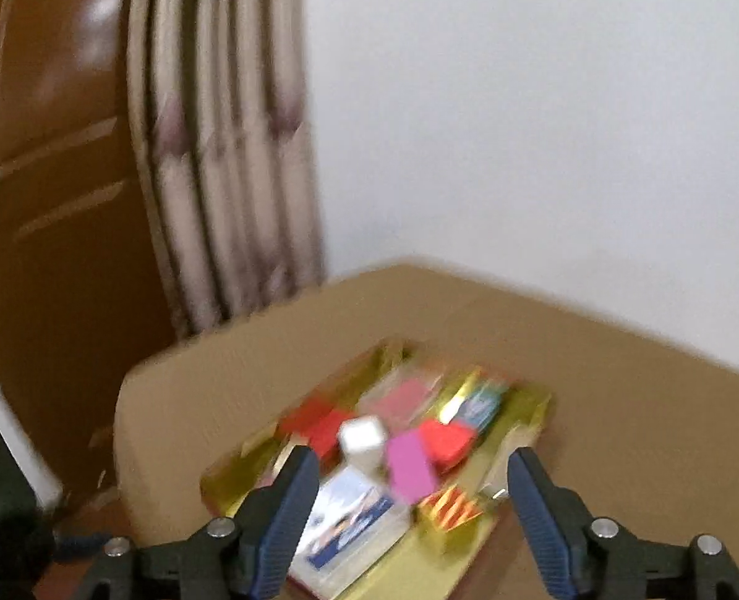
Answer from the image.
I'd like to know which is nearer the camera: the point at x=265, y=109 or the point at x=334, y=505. The point at x=334, y=505
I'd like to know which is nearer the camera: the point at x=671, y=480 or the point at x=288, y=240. The point at x=671, y=480
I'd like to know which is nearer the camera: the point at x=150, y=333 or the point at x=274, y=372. The point at x=274, y=372
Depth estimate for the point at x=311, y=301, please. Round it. Approximately 60 cm
